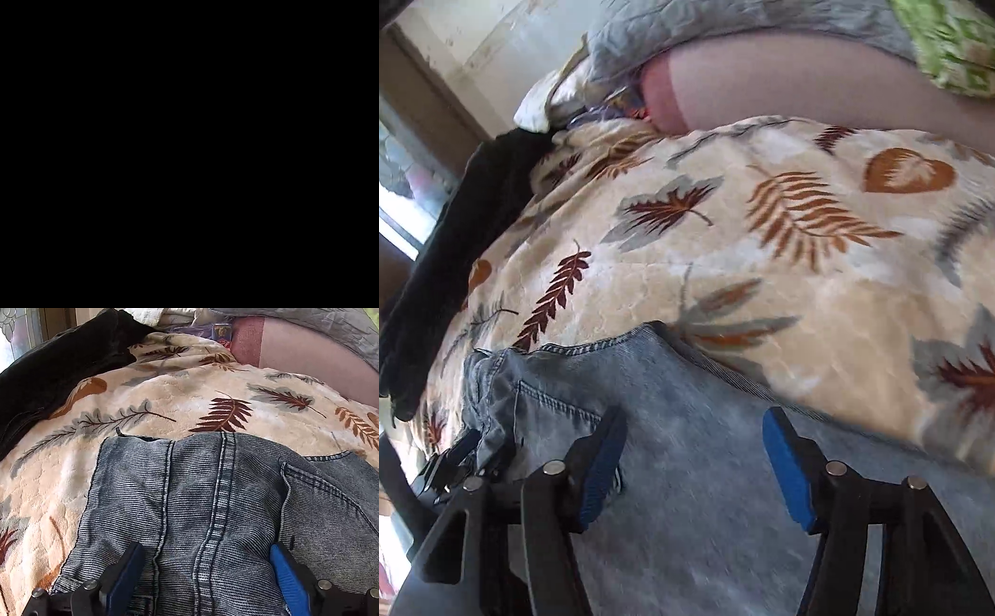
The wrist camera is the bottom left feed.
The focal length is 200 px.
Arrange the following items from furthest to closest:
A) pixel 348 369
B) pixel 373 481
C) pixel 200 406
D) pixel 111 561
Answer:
1. pixel 348 369
2. pixel 200 406
3. pixel 373 481
4. pixel 111 561

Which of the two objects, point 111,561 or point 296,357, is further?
point 296,357

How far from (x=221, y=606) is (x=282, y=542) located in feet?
0.16

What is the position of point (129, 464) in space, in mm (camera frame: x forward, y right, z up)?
(138, -43, -1)

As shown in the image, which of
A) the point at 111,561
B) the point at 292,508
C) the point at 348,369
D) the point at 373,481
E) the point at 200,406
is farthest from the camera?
the point at 348,369

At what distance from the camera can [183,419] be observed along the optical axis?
243 millimetres

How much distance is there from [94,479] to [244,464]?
11.1 cm

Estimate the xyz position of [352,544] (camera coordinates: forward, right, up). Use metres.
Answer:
(0.101, 0.123, -0.057)

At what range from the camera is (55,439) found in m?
0.22

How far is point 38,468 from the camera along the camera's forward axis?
0.590 feet

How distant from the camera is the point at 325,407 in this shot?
325 mm

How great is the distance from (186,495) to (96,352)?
0.43 meters

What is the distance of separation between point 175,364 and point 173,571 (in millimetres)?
404

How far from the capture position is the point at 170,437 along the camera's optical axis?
21.6 cm

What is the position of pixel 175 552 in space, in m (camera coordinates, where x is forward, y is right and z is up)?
(0.095, -0.008, -0.047)

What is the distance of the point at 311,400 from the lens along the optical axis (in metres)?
0.34

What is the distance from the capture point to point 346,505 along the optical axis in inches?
5.05

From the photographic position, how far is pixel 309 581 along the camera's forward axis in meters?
0.06

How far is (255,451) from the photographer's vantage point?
5.45 inches

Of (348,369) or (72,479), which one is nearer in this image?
(72,479)

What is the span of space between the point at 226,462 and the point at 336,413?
34.5cm

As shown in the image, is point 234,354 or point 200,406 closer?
point 200,406

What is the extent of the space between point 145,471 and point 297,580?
110mm
